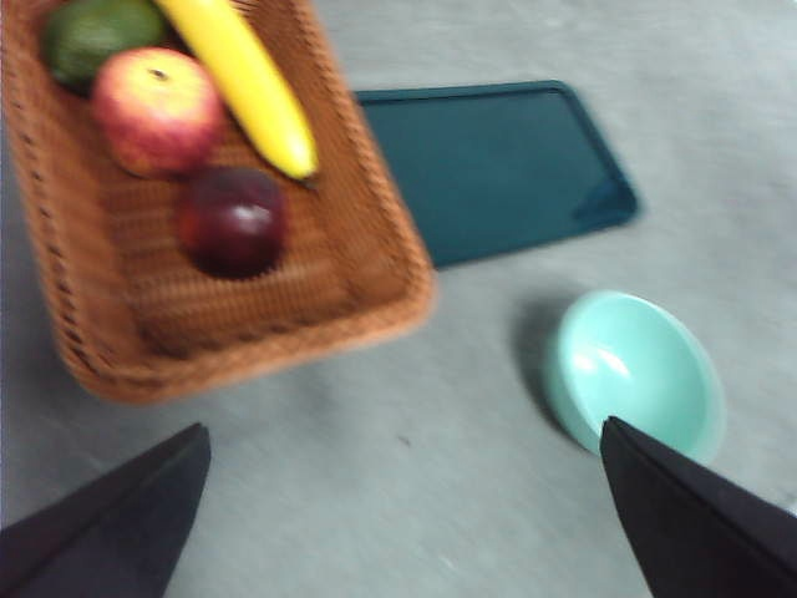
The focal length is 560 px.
If the robot shifts sideways to the camera's right, does it go toward or away from the dark maroon plum? away from
If the green fruit at (94, 31) were slid left in the camera's view with the gripper held still, would the two get closer? no
If the yellow banana gets towed away from the middle of the image, which side goes last, right or left? right
